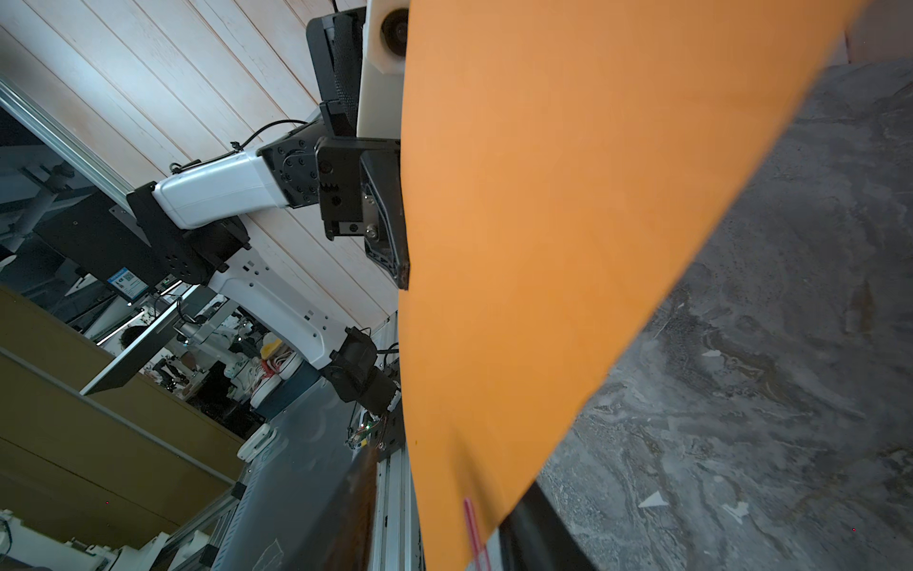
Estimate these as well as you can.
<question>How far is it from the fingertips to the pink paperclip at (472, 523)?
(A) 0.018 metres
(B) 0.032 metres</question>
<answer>(A)</answer>
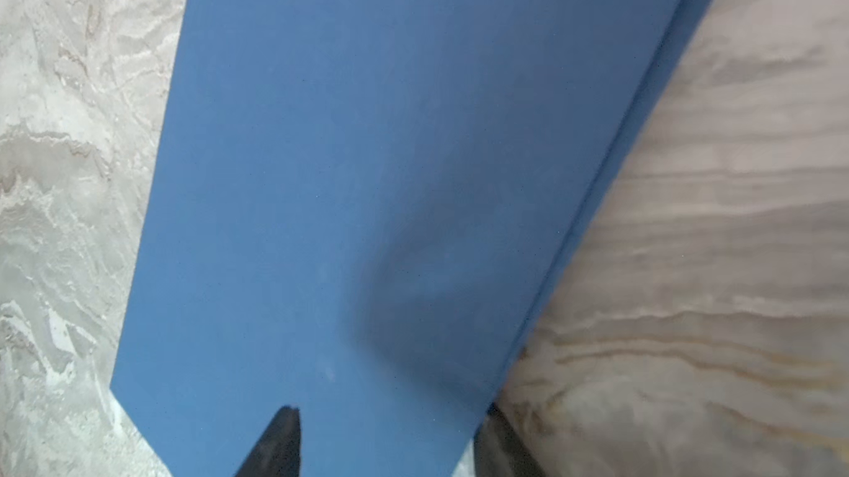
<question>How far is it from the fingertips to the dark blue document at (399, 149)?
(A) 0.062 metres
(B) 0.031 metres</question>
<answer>(A)</answer>
